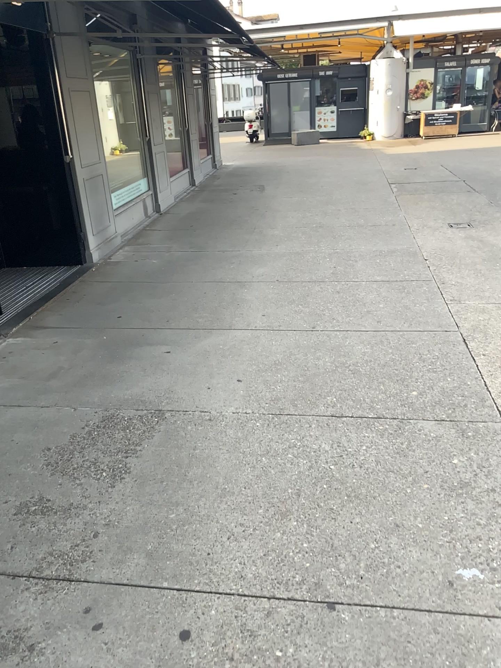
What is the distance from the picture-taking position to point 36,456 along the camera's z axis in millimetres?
2572

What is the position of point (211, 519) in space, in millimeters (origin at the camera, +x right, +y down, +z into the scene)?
(-145, 736, 2121)

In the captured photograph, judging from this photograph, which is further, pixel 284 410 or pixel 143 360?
pixel 143 360

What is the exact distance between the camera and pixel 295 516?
2.11 m

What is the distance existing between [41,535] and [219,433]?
2.99 ft

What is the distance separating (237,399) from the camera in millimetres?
2982

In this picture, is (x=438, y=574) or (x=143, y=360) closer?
(x=438, y=574)

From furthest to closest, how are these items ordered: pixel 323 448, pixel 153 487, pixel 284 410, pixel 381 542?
pixel 284 410 > pixel 323 448 > pixel 153 487 > pixel 381 542

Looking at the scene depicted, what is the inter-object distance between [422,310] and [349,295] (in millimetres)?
621

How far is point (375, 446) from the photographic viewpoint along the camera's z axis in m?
2.49

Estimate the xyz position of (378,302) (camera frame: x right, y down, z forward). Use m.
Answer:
(0.98, -0.18, 4.20)

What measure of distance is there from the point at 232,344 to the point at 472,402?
1.53m

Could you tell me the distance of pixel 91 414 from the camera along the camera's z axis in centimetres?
291

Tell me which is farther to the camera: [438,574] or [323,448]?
[323,448]

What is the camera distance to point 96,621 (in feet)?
5.64

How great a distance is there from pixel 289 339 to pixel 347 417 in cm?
103

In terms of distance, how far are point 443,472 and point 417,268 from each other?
293 cm

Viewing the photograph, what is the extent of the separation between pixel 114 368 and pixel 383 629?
7.41 ft

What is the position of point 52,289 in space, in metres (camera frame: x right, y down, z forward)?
(-1.76, -0.33, 4.97)

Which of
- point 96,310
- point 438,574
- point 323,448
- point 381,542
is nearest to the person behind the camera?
point 438,574

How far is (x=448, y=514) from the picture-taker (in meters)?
2.06

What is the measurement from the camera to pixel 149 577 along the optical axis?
6.13 feet

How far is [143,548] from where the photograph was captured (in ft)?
6.55
